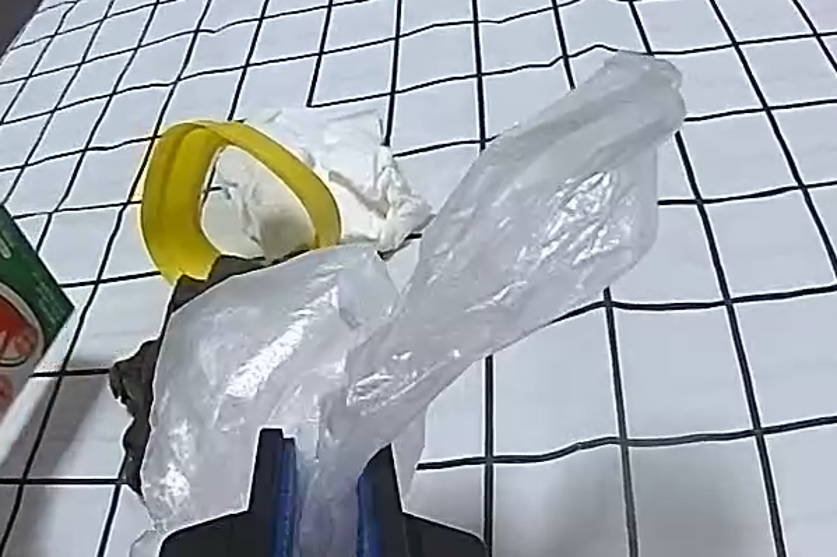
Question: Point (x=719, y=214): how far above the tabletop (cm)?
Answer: 0.0

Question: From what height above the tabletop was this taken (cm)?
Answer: 20.9

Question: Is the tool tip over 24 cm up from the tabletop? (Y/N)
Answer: N

